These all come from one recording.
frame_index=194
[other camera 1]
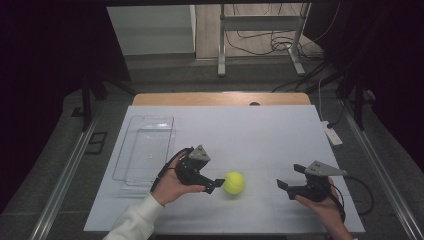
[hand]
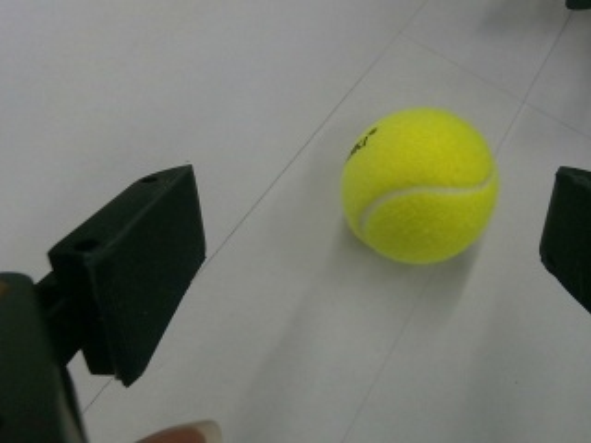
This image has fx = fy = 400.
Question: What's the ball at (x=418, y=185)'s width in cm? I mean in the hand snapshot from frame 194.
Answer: 6.2 centimetres.

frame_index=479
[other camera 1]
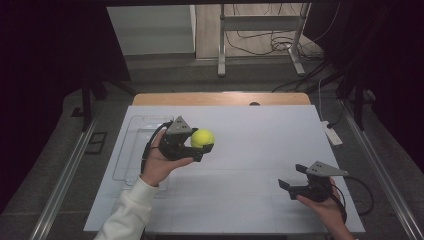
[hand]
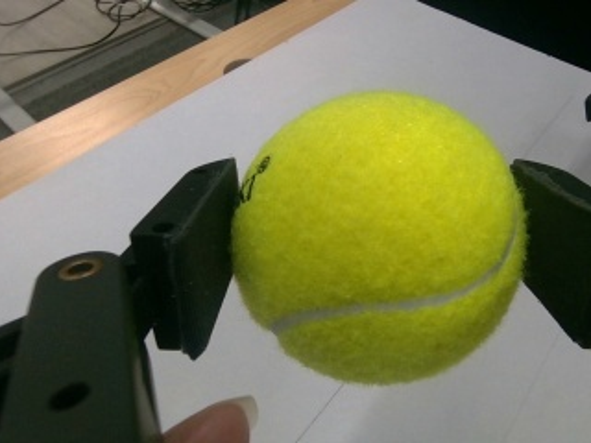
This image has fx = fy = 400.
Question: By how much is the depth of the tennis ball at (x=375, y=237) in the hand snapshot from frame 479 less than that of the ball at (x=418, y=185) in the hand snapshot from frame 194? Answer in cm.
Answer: 6.8 centimetres.

